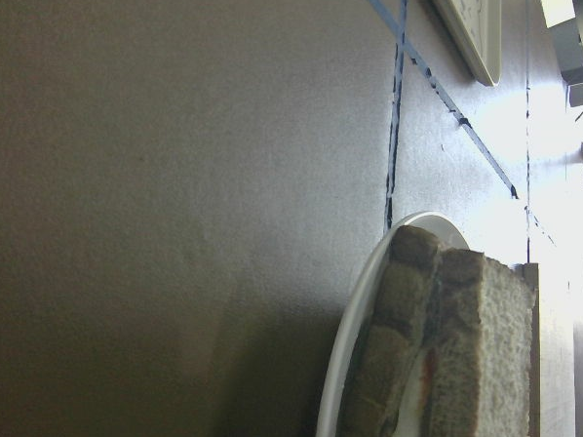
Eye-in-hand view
Q: Need the farther of the point at (x=480, y=168) and the point at (x=324, y=38) from the camera. Answer in JSON.
A: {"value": "point at (x=480, y=168)"}
Q: How far does the camera sit from the point at (x=113, y=424)? Use cm. Answer in JSON.
A: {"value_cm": 11.9}
Q: Estimate depth: the point at (x=415, y=62). Use cm. Answer in JSON.
A: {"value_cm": 29.8}
